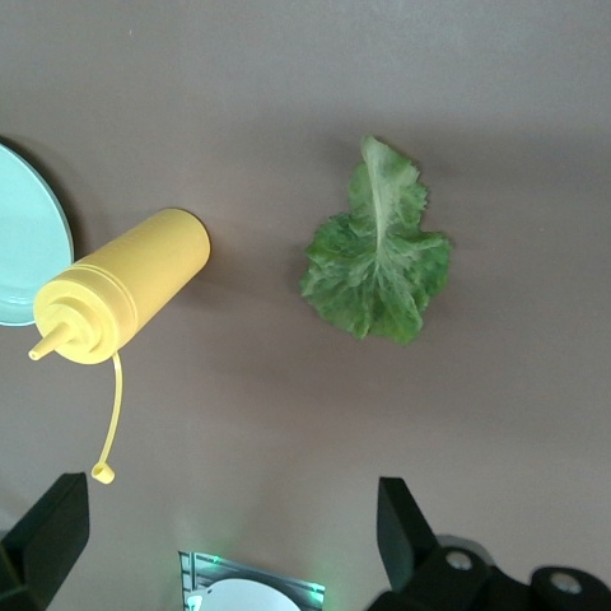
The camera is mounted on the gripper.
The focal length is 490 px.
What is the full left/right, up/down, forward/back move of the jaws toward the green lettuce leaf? right by 0.099 metres, up by 0.062 metres and forward by 0.245 metres
